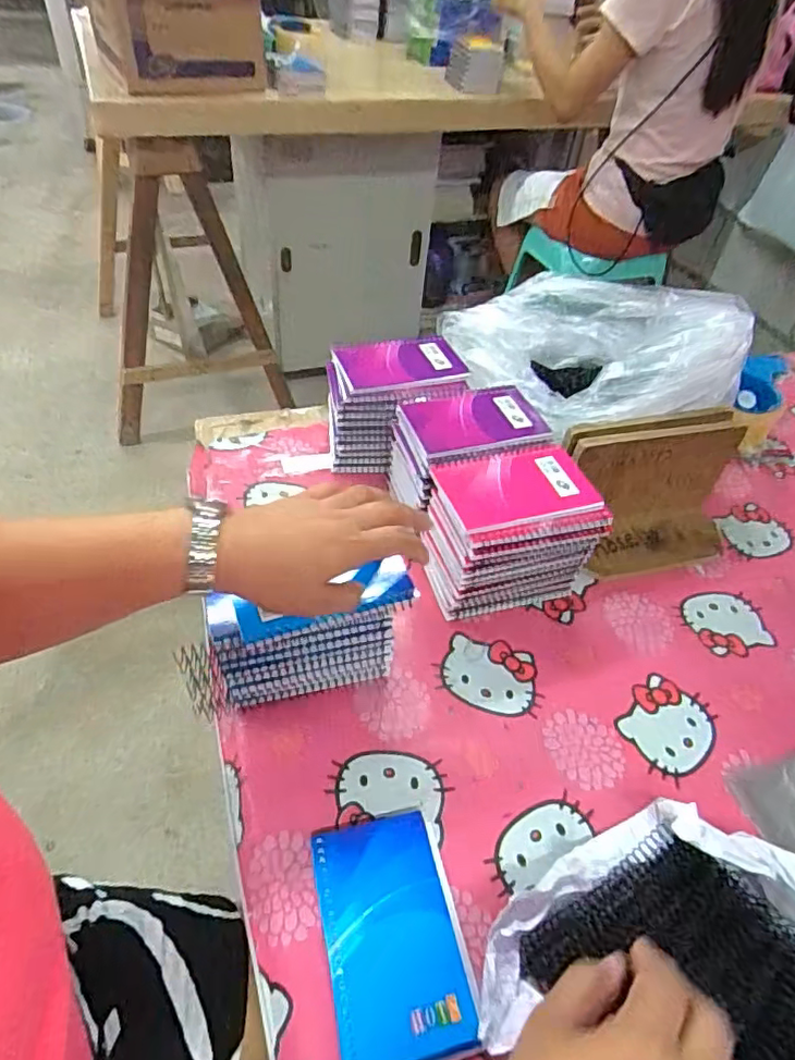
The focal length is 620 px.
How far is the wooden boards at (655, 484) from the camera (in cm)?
62.1
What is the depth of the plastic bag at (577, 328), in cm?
62.2
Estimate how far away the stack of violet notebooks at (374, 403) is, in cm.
68.8
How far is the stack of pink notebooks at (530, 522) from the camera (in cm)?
57.7
